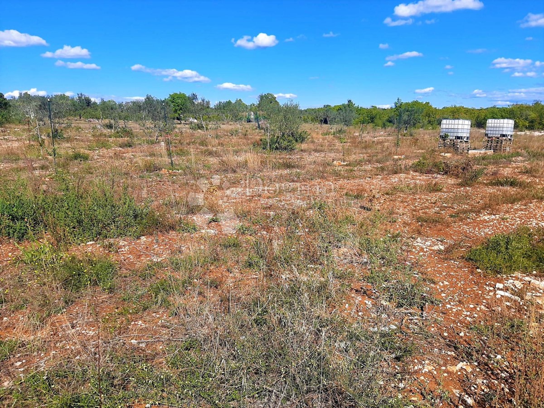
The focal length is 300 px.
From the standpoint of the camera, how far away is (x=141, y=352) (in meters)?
2.46

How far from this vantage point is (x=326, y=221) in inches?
206

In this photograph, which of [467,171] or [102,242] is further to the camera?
[467,171]

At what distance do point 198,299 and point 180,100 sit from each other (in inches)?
1482

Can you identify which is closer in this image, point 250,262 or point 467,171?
point 250,262

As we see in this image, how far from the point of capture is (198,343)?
2.50 m

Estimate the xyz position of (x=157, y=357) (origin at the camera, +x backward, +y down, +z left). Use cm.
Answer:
(-241, 126, 94)

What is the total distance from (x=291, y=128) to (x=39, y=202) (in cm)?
1191

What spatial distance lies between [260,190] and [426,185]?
14.9ft

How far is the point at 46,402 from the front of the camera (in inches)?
76.3

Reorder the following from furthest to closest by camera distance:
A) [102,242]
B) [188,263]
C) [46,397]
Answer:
[102,242], [188,263], [46,397]

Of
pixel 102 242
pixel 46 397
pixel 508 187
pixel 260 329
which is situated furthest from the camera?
pixel 508 187

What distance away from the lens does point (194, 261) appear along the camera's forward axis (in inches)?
150

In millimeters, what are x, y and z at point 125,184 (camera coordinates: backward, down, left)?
(-6422, -429, 3181)

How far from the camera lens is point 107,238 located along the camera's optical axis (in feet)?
15.0

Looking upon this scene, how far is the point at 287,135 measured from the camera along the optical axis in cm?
1512

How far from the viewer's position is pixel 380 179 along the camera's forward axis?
30.7ft

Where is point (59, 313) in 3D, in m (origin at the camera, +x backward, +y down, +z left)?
(-2.91, 1.08, 2.10)

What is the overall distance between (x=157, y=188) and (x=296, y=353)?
20.6 ft

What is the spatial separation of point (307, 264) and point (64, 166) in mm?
8804

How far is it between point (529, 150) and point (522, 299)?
14.4 m

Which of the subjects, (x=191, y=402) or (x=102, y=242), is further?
(x=102, y=242)

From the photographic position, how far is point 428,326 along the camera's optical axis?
2.86 m
